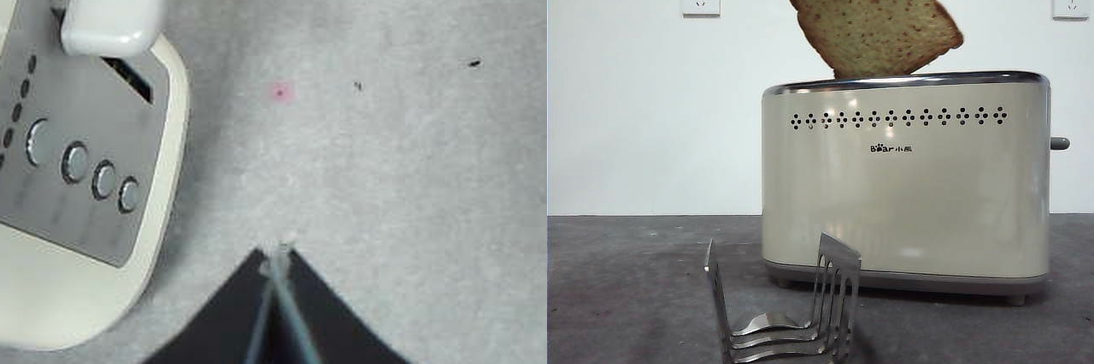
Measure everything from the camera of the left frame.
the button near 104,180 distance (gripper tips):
5.6 inches
